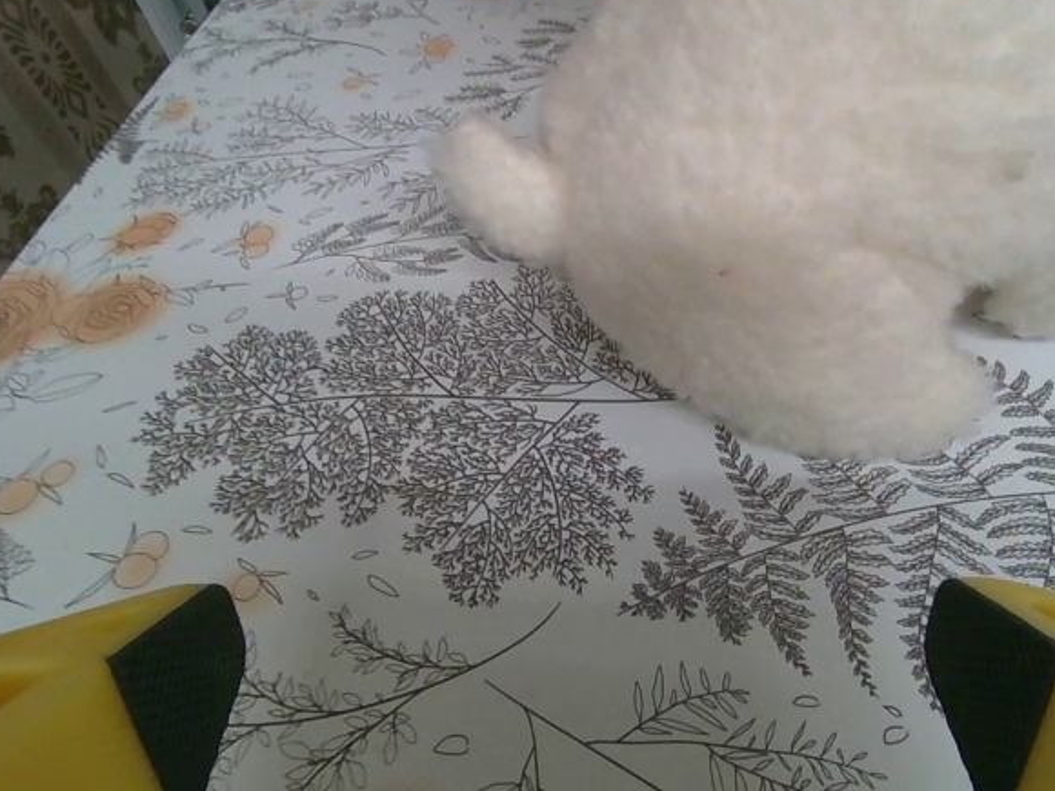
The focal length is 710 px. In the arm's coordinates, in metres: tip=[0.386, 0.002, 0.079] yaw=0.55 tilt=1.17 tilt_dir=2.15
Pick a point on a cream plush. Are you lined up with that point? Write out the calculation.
Cream plush: at (823, 128)
Where the gripper would land if it went straight down: (606, 734)
Offset right in the picture ~ 0.045 m
Offset up in the picture ~ 0.075 m
Picture right, in the arm's axes = (cos(yaw), sin(yaw)) = (cos(0.55), sin(0.55)) = (0.853, 0.523)
Picture up, in the arm's axes = (-sin(yaw), cos(yaw)) = (-0.523, 0.853)
Move = offset right * picture right + offset up * picture up = 0.045 * (0.853, 0.523) + 0.075 * (-0.523, 0.853) = (-0.001, 0.088) m
Target = tip + move = (0.386, 0.002) + (-0.001, 0.088) = (0.385, 0.090) m
Length of the move = sqrt((-0.001)**2 + 0.088**2) = 0.088 m
Lined up (within 0.02 m)? 0.088 >= 0.02, so no
